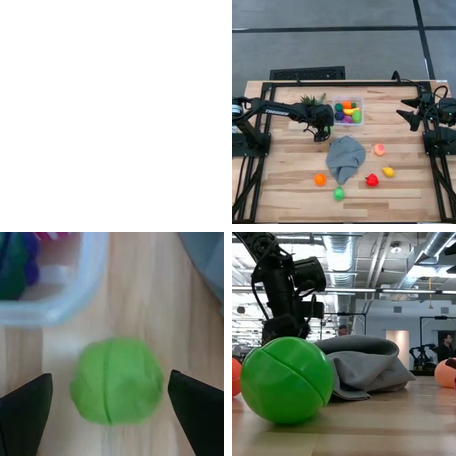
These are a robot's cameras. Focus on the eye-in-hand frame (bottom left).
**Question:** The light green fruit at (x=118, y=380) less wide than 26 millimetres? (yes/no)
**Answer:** no

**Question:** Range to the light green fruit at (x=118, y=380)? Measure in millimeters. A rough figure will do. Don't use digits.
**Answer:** ninety-eight millimetres

